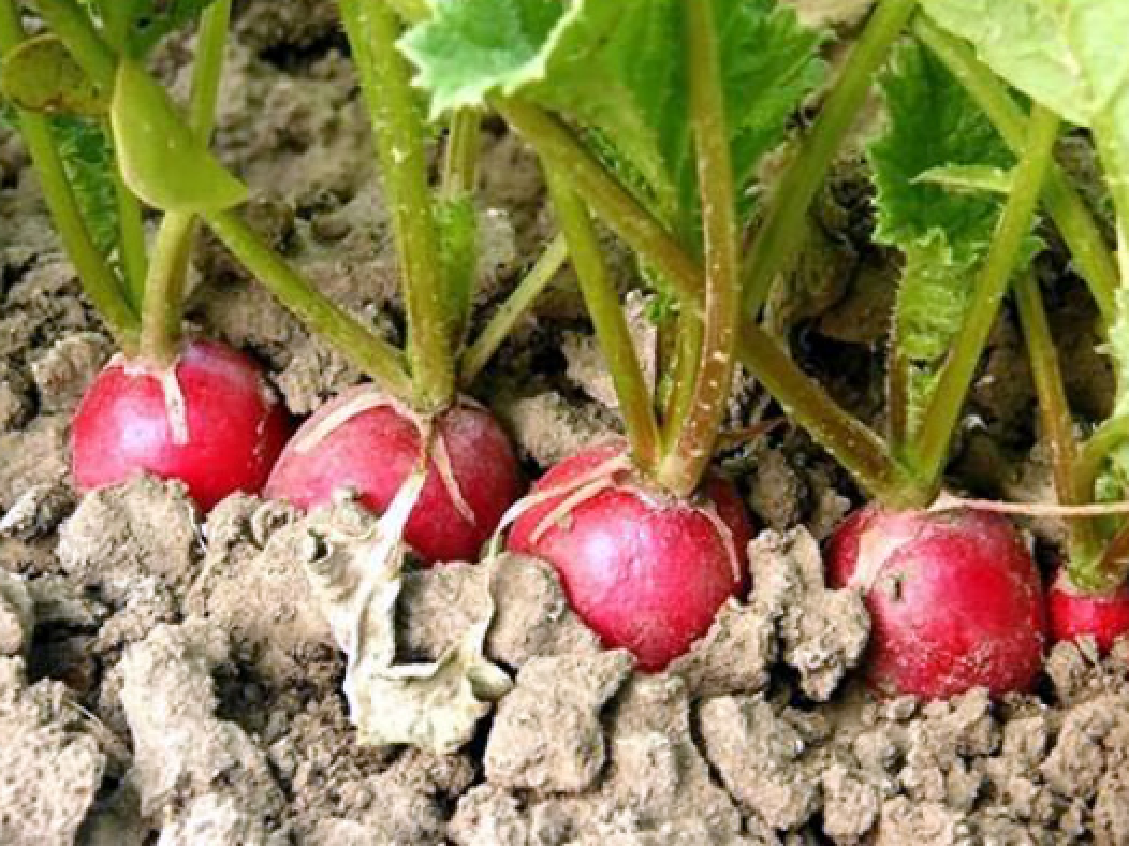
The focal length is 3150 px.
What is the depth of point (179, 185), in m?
0.358
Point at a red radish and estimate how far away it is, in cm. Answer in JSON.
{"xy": [389, 458], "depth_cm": 39.0}
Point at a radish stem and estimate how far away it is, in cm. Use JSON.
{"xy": [404, 183], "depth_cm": 37.2}
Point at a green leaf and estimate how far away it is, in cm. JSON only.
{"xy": [932, 205], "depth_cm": 37.9}
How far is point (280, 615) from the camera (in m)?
0.374
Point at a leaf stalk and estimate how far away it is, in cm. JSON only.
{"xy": [986, 303], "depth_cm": 36.8}
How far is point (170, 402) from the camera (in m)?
0.401
